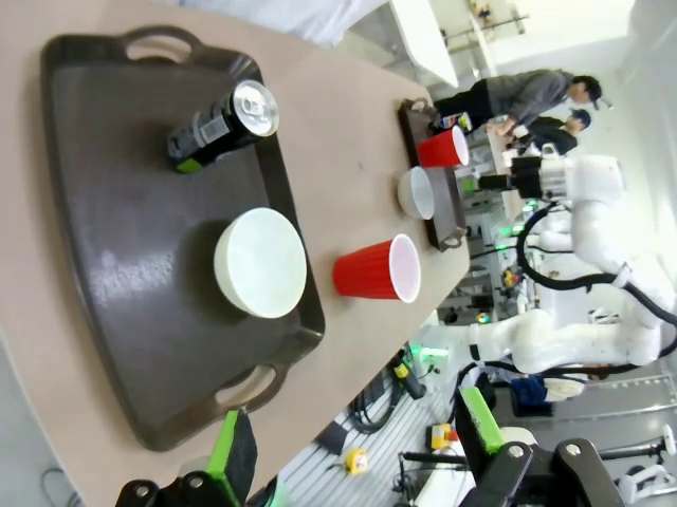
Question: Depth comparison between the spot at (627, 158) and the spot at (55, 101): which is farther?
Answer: the spot at (627, 158)

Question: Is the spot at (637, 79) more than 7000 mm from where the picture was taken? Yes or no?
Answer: no

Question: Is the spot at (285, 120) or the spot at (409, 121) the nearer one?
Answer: the spot at (285, 120)

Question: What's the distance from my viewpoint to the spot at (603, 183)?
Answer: 597 mm

